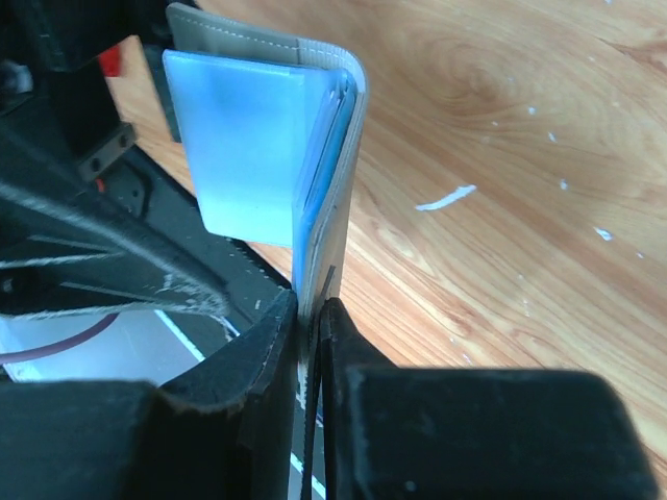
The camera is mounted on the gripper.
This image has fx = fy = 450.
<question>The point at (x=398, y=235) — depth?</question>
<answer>approximately 248 mm</answer>
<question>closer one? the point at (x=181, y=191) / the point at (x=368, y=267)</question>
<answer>the point at (x=368, y=267)</answer>
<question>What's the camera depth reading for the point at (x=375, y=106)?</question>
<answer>approximately 236 mm</answer>
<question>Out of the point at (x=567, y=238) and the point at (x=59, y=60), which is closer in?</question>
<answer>the point at (x=59, y=60)</answer>
